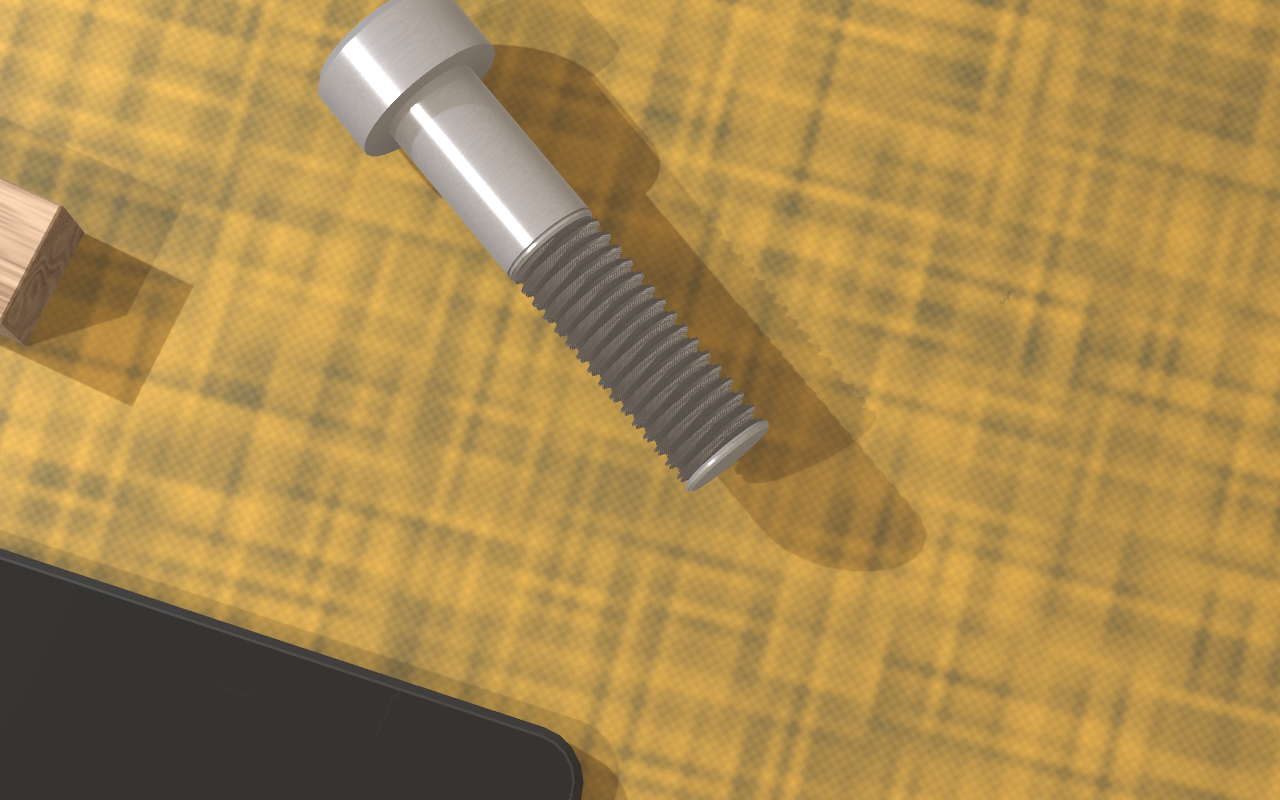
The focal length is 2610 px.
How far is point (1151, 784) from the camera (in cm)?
47.8
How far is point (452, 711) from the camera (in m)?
0.471
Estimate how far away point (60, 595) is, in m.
0.475
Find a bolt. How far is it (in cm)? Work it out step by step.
Position in the image: (533, 225)
Opposite edges: (363, 20), (732, 463)
Apparent size = sqrt((732 - 363)**2 + (463 - 20)**2) = 577 px
Physical size ~ 10.4 cm
Distance = focal length * physical size / apparent size = 2610 * 10.4 / 577 = 47.0 cm
